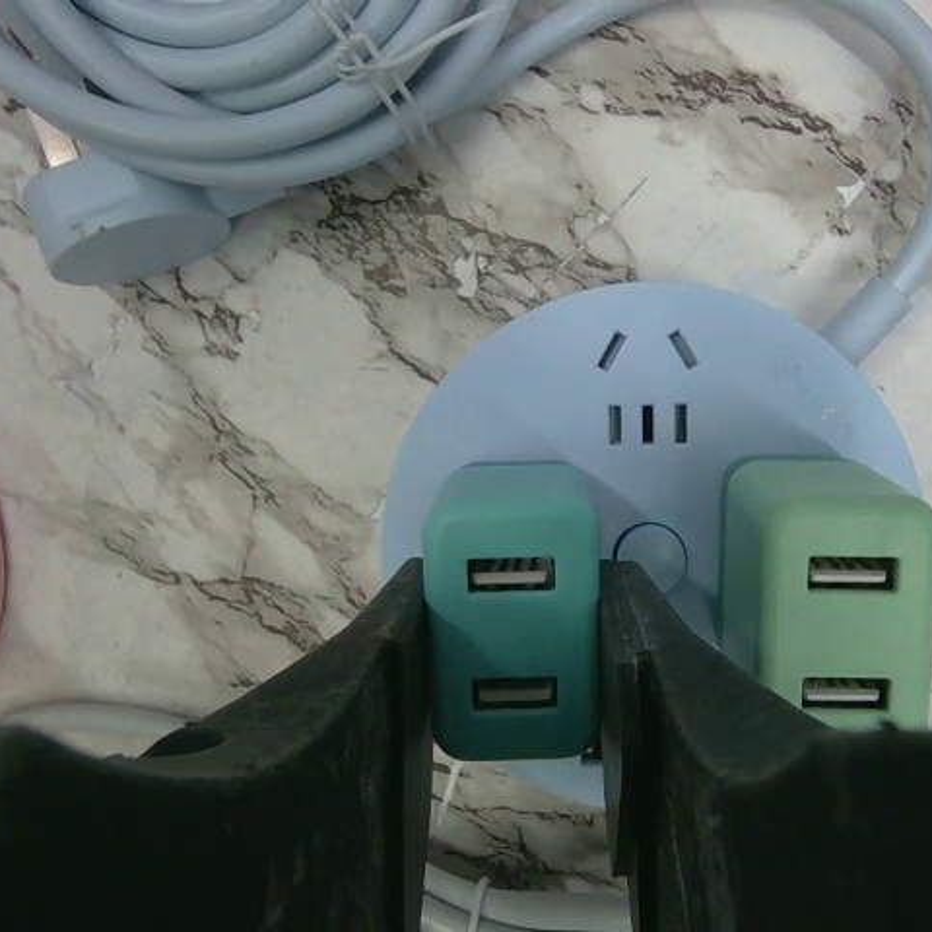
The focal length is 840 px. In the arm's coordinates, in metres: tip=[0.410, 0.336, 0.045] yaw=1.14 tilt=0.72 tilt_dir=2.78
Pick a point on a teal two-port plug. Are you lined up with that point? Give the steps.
Teal two-port plug: pixel (507, 538)
Spot straight below the gripper: (524, 575)
Gap right in the image ≈ 0.000 m
Gap up in the image ≈ 0.013 m
Image right, in the arm's axes = (cos(yaw), sin(yaw)) = (cos(1.14), sin(1.14)) = (0.418, 0.909)
Image up, in the arm's axes = (-sin(yaw), cos(yaw)) = (-0.909, 0.418)
Move = gap right × image right + gap up × image up = 0.000 × (0.418, 0.909) + 0.013 × (-0.909, 0.418) = (-0.012, 0.005) m
Target = tip + move = (0.410, 0.336) + (-0.012, 0.005) = (0.398, 0.341) m
Length of the move = √((-0.012)² + 0.005²) = 0.013 m
Lined up (within 0.02 m)? 0.013 < 0.02, so yes
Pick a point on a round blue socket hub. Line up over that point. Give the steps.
Round blue socket hub: pixel (651, 379)
Spot straight below the gripper: (524, 575)
Gap right in the image ≈ 0.023 m
Gap up in the image ≈ 0.034 m
Image right, in the arm's axes = (cos(yaw), sin(yaw)) = (cos(1.14), sin(1.14)) = (0.418, 0.909)
Image up, in the arm's axes = (-sin(yaw), cos(yaw)) = (-0.909, 0.418)
Move = gap right × image right + gap up × image up = 0.023 × (0.418, 0.909) + 0.034 × (-0.909, 0.418) = (-0.021, 0.035) m
Target = tip + move = (0.410, 0.336) + (-0.021, 0.035) = (0.389, 0.371) m
Length of the move = √((-0.021)² + 0.035²) = 0.041 m
Lined up already (within 0.02 m)? 0.041 ≥ 0.02, so no
